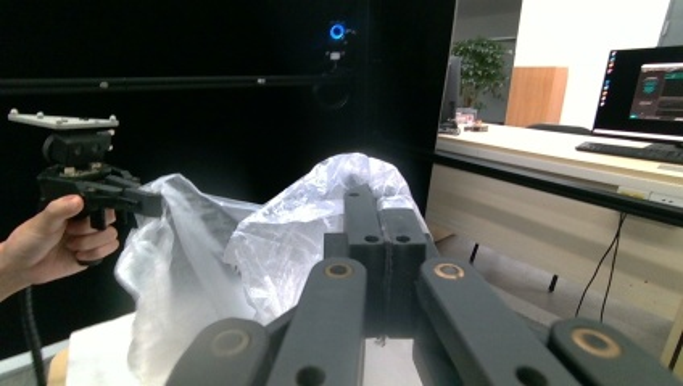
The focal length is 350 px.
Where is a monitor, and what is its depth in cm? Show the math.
Location: (641, 86)
Edges: (637, 49), (637, 132)
Size in pixels = 132 - 49 = 83 px
True size ≈ 35.3 cm
Depth = focal length * true size / size in pixels = 350 * 35.3 / 83 = 148.9 cm
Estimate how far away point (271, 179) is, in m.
1.594
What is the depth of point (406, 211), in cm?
9.8
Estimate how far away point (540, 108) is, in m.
3.882
